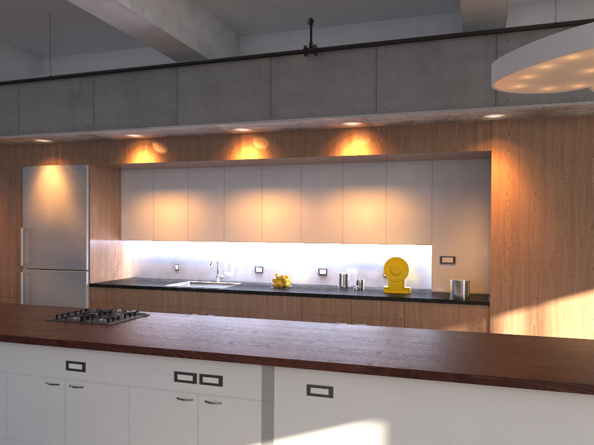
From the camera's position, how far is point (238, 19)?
557 cm

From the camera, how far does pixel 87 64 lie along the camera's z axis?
6687 mm

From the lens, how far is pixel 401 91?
4.48m

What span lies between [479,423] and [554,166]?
2.72m

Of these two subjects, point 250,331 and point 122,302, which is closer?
point 250,331

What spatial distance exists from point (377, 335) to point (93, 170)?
421 cm

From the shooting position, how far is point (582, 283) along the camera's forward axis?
4.51m

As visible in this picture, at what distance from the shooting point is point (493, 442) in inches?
108

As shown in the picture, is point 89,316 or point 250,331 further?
point 89,316

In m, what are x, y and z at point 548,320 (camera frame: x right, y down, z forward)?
(2.06, 0.77, 4.60)

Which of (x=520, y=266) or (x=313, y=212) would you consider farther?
(x=313, y=212)

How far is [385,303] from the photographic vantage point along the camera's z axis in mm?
5029

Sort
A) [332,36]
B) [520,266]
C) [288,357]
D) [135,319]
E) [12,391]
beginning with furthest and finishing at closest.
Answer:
[332,36] > [520,266] > [135,319] > [12,391] > [288,357]

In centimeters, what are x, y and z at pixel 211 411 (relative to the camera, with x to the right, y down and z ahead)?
(-67, 112, 322)

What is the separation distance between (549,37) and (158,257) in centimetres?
528

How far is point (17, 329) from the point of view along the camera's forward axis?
12.2ft

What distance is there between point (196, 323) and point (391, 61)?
277 centimetres

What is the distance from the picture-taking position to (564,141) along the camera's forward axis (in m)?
4.54

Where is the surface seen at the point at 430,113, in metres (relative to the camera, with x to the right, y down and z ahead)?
(0.96, -1.03, 4.41)

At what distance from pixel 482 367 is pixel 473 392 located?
14cm

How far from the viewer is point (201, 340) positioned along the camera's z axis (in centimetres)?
341

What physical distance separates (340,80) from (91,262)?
11.9ft

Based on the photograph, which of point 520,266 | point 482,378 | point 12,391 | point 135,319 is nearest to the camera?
point 482,378
